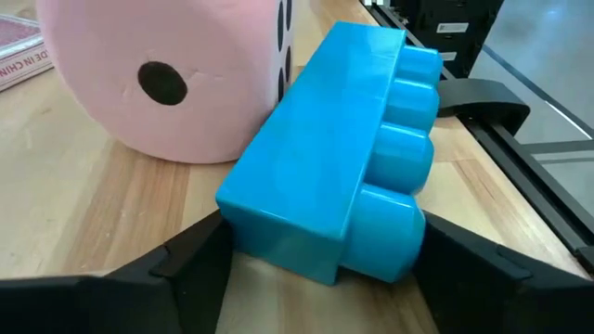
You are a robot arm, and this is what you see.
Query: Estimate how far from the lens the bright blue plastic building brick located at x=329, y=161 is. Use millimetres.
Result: 92 mm
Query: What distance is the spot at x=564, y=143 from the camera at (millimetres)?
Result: 1454 mm
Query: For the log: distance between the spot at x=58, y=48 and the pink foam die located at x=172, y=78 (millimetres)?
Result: 37 mm
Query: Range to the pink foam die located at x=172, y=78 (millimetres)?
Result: 99 mm
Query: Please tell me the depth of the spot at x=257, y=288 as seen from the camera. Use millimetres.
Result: 98 mm
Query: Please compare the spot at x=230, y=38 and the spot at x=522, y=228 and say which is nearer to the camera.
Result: the spot at x=230, y=38
